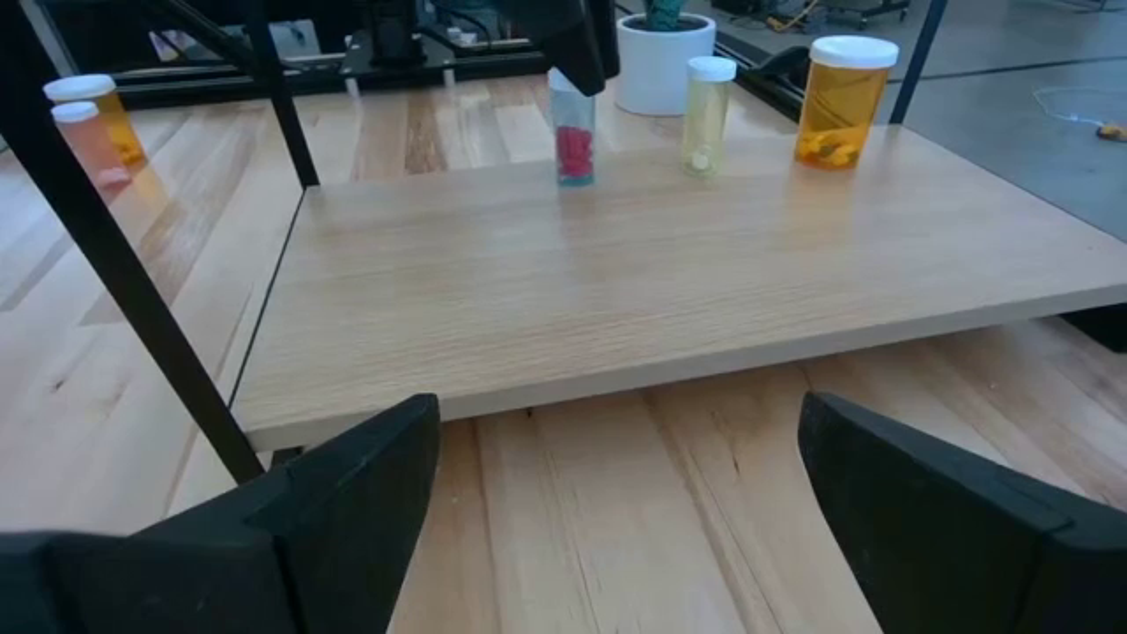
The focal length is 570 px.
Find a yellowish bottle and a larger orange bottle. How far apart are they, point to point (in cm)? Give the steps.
Yellowish bottle: at (708, 113), depth: about 34.4 cm
Larger orange bottle: at (844, 103), depth: about 34.4 cm
Gap across the image: about 8.3 cm
Depth gap = 34.4 - 34.4 = 0.0 cm
Distance = sqrt(gap across the image^2 + depth gap^2) = sqrt(8.3^2 + 0.0^2) = 8.3 cm
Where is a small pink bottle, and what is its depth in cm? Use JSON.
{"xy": [576, 148], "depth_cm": 33.8}
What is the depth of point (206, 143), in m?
0.54
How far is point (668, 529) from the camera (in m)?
0.22
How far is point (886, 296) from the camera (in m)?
0.27
